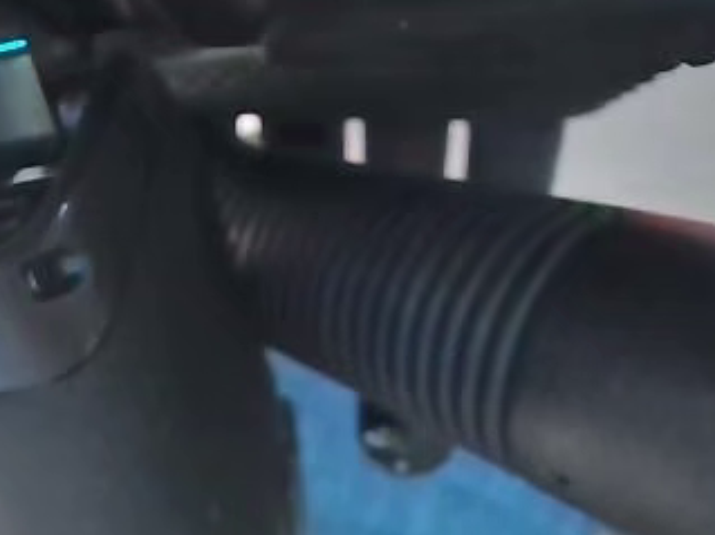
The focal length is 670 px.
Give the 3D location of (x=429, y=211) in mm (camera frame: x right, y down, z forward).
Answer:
(8, -6, 79)

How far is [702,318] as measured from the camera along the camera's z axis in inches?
2.62

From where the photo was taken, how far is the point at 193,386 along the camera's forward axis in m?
0.071

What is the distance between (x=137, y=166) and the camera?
6.2cm

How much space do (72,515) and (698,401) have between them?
6.6 centimetres

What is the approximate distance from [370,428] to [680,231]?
0.057 meters

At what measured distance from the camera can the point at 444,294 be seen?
78 millimetres

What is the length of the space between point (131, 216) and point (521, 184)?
6.0 cm

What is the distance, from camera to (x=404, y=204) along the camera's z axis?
0.081m

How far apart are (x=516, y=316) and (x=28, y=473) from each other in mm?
54

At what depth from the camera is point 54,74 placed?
58 mm

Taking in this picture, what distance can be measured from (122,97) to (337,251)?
0.098ft

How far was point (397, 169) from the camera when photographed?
0.089 meters

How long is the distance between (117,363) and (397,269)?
0.033 metres

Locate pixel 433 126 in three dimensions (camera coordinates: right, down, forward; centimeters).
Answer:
(0.9, -1.7, 8.8)

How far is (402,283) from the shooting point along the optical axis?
0.258 feet

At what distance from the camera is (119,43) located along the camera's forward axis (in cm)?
6.2

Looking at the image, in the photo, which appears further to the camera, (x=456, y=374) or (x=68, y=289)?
(x=456, y=374)

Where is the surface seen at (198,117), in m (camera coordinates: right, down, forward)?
(-0.018, -0.016, 0.075)
